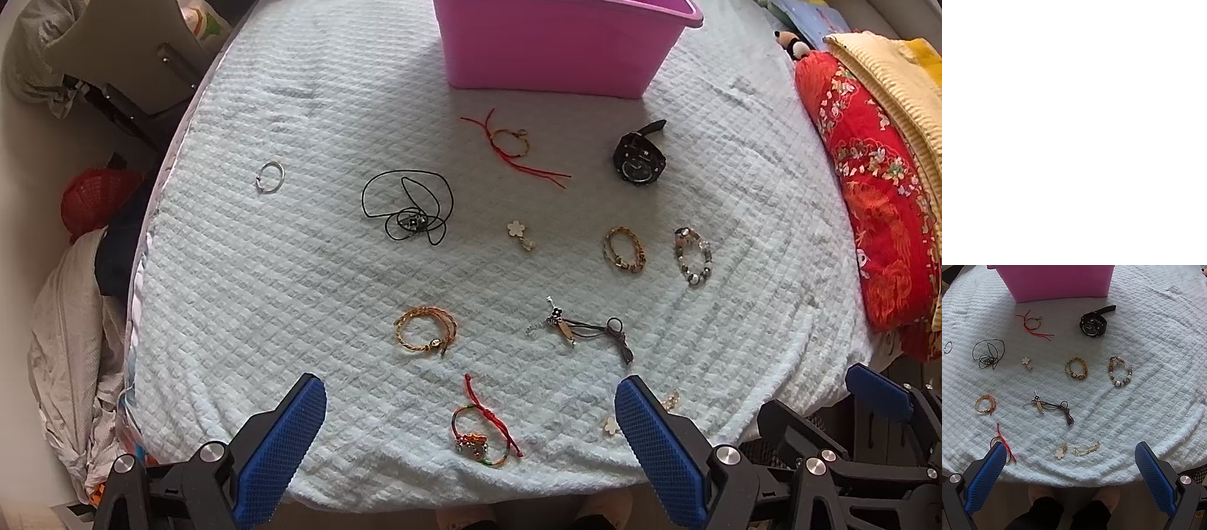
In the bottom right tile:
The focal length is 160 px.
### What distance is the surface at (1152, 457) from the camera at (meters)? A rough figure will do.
around 0.09 m

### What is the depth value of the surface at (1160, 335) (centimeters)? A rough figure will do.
around 40 cm

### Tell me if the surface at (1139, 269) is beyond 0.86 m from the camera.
no

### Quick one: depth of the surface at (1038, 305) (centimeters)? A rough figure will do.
around 45 cm

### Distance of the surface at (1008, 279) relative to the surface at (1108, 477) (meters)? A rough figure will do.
around 0.56 m

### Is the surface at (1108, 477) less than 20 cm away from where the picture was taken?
no

